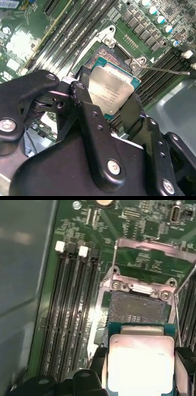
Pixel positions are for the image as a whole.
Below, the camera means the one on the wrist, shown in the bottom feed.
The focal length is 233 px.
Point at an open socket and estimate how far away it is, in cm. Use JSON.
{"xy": [137, 306], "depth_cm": 21.9}
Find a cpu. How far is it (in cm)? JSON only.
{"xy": [140, 364], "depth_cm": 15.0}
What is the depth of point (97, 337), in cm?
22.2
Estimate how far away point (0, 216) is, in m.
0.128
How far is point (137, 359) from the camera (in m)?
0.149
